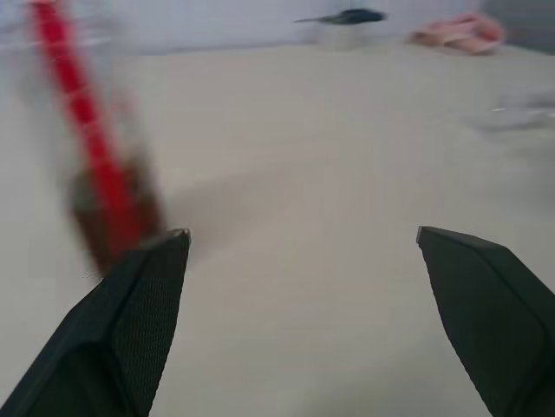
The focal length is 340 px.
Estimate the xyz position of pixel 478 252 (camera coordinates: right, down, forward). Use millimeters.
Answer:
(44, 9, 74)

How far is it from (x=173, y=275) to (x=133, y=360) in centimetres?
2.6

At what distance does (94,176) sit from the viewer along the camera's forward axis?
15.5 centimetres

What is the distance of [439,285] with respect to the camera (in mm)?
90

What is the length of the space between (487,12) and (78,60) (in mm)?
994

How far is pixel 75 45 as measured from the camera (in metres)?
0.128

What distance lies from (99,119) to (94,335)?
4.57 inches

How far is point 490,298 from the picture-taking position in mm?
69

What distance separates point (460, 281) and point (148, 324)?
71 mm

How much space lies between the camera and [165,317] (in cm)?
7.9

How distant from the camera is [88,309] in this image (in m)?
0.061

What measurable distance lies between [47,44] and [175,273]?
10.3cm

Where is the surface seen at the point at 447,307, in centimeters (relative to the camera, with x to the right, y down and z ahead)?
(4.3, 2.4, 8.6)

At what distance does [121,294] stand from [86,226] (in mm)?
124

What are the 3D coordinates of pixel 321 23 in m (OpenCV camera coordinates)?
(0.088, -0.370, 0.660)

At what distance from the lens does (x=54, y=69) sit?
0.418ft

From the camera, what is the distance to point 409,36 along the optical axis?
0.735m

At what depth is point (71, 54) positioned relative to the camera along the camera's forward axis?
0.420 feet
